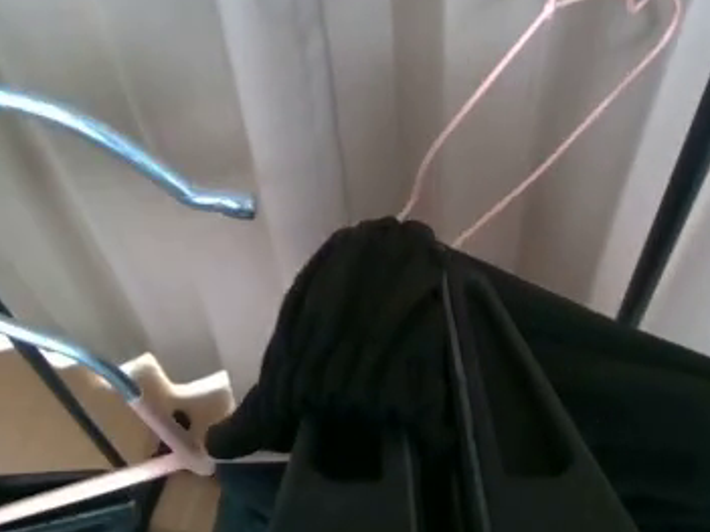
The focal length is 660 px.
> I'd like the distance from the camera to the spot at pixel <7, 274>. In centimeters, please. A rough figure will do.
127 centimeters.
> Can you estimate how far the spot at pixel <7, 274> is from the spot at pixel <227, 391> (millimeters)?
That's roughly 499 millimeters.
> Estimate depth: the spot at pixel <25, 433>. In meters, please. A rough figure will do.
Roughly 1.52 meters from the viewpoint.
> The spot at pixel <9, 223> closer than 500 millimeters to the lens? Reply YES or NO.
NO
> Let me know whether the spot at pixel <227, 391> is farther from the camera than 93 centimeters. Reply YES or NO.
YES
